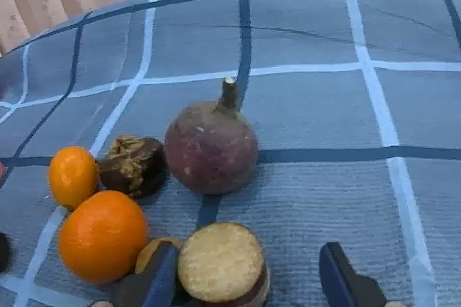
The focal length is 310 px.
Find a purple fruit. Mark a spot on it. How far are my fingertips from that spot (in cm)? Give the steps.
Where the fingertips would meet: pixel (249, 256), depth ≈ 12.9 cm
Purple fruit: pixel (212, 149), depth ≈ 14.7 cm
Forward = object depth - fingertip depth = 14.7 - 12.9 = 1.8 cm
Right of the fingertips ≈ -1.7 cm
Down from the fingertips ≈ -4.6 cm
Straight-line distance = √(forward² + right² + down²) = √(1.8² + (-1.7)² + (-4.6)²) = 5.2 cm
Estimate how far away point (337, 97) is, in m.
0.217
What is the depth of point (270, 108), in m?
0.221
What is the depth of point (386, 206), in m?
0.148
